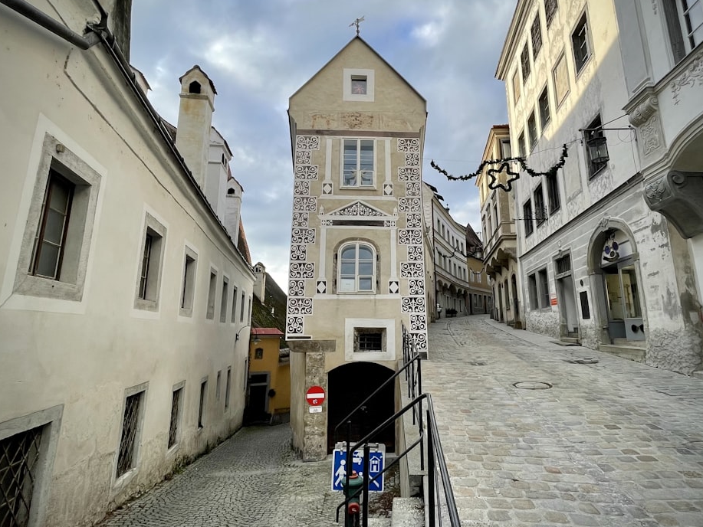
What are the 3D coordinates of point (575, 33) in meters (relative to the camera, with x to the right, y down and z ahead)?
(7.72, -7.94, 13.23)

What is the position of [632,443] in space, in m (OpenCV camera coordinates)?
(3.49, 2.24, 4.86)

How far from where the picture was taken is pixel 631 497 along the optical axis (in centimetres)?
366

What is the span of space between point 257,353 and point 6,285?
21.9m

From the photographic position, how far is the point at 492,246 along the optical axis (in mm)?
23664

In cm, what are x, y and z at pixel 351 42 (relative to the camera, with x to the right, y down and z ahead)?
(1, -780, 1374)

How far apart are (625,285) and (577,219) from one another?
113 inches

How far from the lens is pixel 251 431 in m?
18.9

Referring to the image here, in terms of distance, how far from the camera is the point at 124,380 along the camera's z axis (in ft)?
21.3

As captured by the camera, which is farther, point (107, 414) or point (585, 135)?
point (585, 135)

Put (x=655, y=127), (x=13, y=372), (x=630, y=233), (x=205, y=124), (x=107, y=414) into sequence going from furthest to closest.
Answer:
(x=205, y=124), (x=630, y=233), (x=655, y=127), (x=107, y=414), (x=13, y=372)

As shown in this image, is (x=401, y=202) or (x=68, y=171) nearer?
(x=68, y=171)

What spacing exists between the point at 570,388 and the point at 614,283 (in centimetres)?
608

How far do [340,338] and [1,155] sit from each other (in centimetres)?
882

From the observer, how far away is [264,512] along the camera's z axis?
6.93 metres

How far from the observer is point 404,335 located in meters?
10.4

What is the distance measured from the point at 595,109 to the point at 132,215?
12.9 metres

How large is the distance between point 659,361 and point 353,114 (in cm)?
1090

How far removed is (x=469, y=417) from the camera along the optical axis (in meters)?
6.02

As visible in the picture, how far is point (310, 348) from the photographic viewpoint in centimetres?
1139

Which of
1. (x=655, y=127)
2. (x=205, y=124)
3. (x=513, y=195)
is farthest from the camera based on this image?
(x=513, y=195)

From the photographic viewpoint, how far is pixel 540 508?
3525mm

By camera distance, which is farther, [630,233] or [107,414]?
[630,233]
